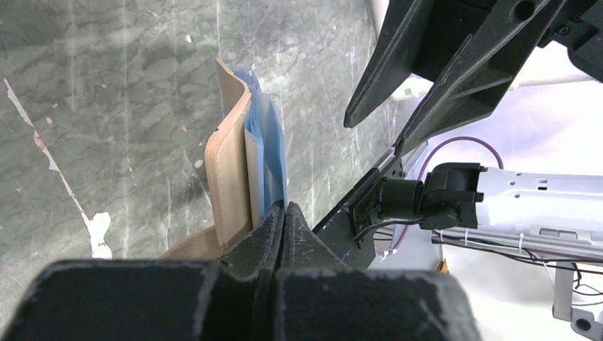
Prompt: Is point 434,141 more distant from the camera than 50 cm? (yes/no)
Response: yes

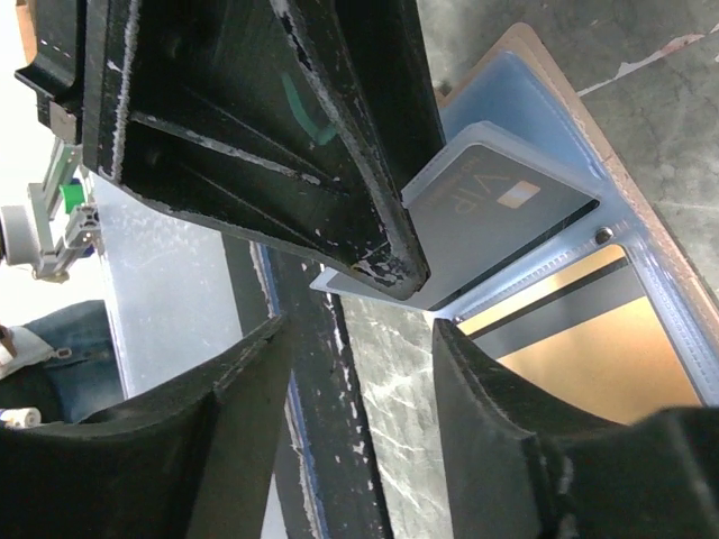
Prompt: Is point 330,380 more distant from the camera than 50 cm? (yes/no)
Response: no

